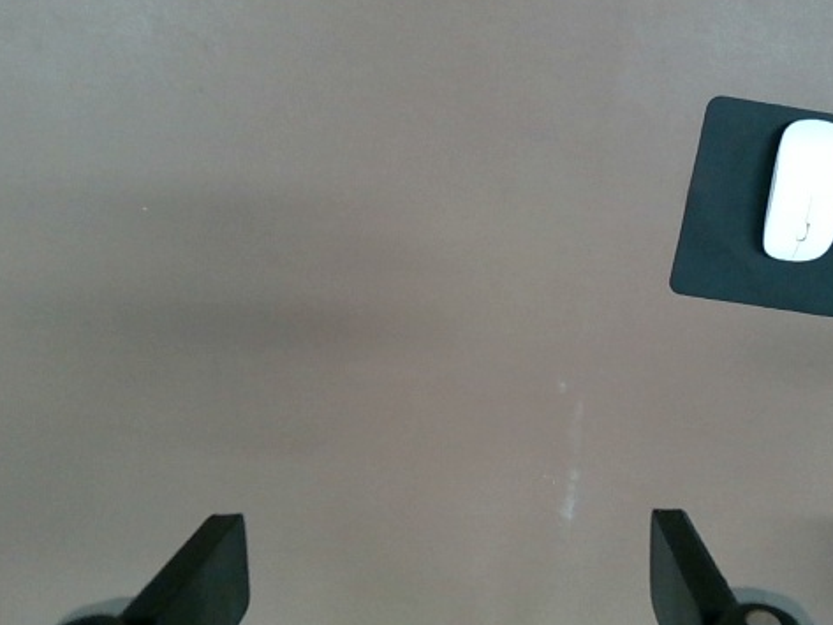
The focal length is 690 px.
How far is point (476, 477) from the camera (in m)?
0.615
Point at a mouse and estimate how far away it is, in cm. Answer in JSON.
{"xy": [809, 192], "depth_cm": 52.5}
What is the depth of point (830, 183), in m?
0.524
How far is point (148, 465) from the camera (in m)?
0.614
